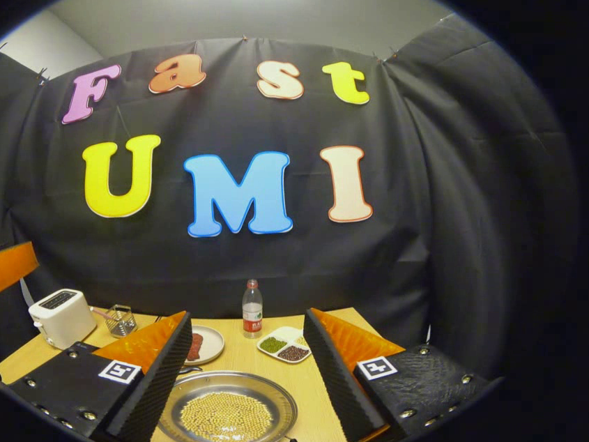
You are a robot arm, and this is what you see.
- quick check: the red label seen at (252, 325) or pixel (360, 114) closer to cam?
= red label seen at (252, 325)
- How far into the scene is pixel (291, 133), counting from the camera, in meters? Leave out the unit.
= 0.721
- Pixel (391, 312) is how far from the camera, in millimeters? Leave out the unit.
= 799
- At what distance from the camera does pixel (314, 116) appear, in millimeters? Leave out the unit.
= 736
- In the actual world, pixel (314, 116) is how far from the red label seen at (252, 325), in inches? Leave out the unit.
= 32.5
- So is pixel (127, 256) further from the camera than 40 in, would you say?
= Nope
